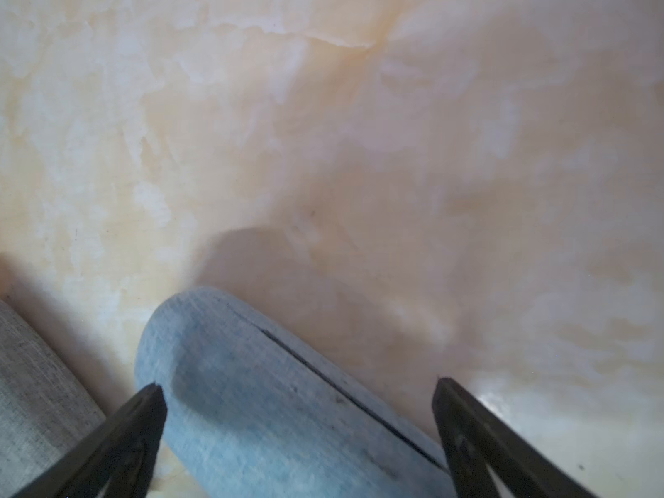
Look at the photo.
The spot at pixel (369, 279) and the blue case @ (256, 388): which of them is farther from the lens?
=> The spot at pixel (369, 279).
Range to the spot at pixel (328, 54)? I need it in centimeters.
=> 11.5 centimeters.
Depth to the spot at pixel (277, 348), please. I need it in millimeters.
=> 107 millimeters.
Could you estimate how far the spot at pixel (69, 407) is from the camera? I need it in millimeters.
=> 132 millimeters.
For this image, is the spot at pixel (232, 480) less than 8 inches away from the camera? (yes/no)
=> Yes.
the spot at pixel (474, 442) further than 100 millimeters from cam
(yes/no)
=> No.
